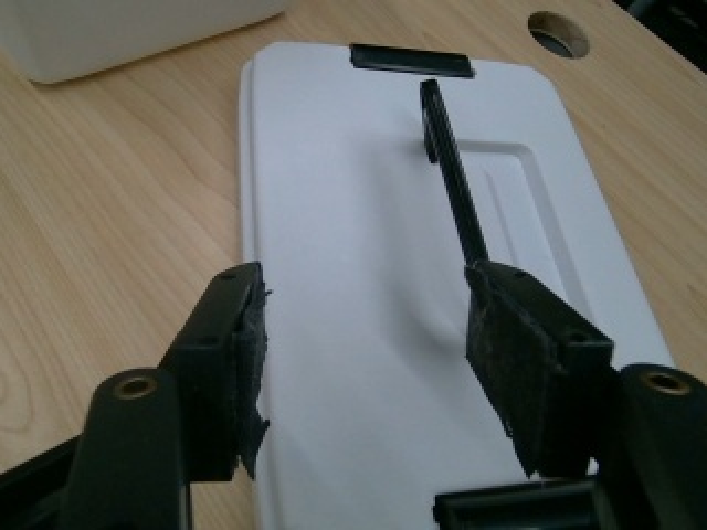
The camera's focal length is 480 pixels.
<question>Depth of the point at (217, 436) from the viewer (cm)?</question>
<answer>7.1</answer>
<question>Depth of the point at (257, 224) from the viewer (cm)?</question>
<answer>19.2</answer>
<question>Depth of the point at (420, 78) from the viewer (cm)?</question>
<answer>25.5</answer>
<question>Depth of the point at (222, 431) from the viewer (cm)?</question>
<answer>7.1</answer>
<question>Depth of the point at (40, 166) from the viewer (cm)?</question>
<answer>20.5</answer>
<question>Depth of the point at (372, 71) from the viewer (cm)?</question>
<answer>24.7</answer>
